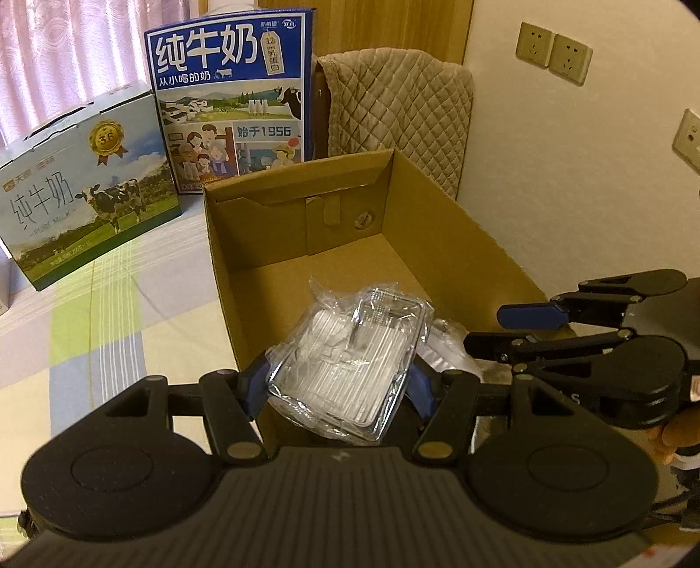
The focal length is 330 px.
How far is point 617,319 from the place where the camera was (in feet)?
0.46

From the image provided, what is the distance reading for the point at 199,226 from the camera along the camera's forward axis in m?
0.43

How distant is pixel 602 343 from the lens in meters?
0.12

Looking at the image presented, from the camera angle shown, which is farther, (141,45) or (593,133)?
(141,45)

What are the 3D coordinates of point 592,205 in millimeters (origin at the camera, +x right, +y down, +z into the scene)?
(512, -149, 507)

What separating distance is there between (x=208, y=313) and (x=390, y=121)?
47.7 centimetres

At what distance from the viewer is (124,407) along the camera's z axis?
2.75 inches

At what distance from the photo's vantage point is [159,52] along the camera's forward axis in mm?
298

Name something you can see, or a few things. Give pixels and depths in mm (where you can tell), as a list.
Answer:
- milk cartons [88, 197]: 319 mm
- tablecloth [109, 314]: 324 mm
- clear plastic packet [350, 362]

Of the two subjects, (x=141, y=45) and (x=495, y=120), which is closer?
(x=495, y=120)

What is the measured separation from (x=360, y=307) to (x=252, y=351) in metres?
0.20

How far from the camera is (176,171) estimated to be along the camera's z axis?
0.44 m

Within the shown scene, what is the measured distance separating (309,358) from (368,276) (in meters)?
0.25

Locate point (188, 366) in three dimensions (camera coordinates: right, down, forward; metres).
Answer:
(-0.154, 0.089, 0.295)

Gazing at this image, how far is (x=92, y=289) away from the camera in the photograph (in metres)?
0.34

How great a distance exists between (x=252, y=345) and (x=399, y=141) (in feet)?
1.68

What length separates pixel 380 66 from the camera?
0.50 m
